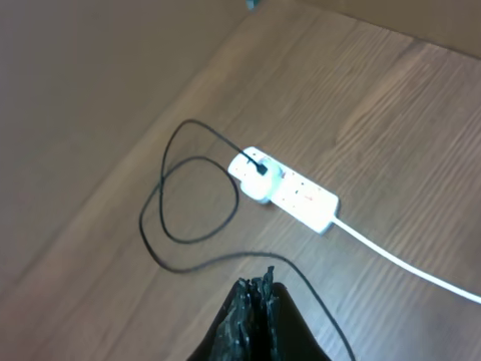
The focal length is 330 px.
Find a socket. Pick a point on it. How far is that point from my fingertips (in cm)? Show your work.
Where the fingertips would meet: at (265, 298), depth ≈ 9.5 cm
Socket: at (284, 189), depth ≈ 54.4 cm
Ahead = object depth − fingertip depth = 54.4 − 9.5 = 44.9 cm
Right of the fingertips ≈ 3.0 cm
Down from the fingertips ≈ -1.8 cm
Distance = √(ahead² + right² + down²) = √(44.9² + 3.0² + (-1.8)²) = 45.0 cm
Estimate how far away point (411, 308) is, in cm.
44.5
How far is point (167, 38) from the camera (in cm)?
66.1
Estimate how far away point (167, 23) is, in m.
0.645
